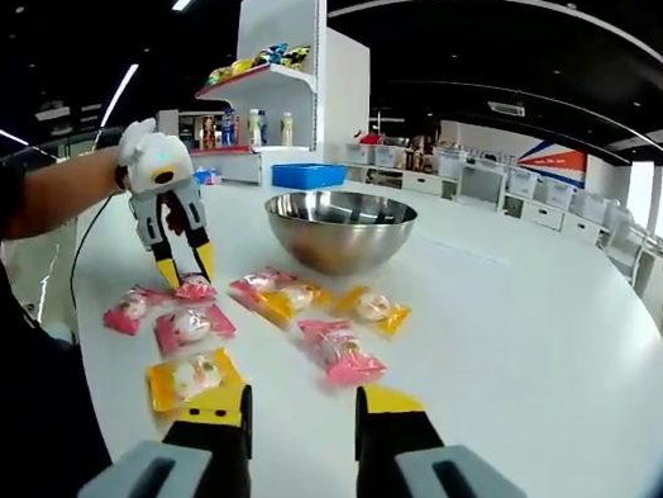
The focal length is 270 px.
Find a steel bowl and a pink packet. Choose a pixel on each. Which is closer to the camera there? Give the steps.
Steel bowl: pixel (339, 232), depth: about 26.5 cm
Pink packet: pixel (182, 327), depth: about 21.8 cm
Compare the depths: 21.8 < 26.5
Closer: pink packet
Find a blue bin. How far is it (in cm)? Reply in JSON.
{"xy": [311, 175], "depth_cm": 99.3}
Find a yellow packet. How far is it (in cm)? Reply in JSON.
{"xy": [177, 380], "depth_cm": 16.1}
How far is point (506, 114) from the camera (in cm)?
428.3
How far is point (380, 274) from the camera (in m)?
0.36
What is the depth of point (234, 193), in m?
0.93
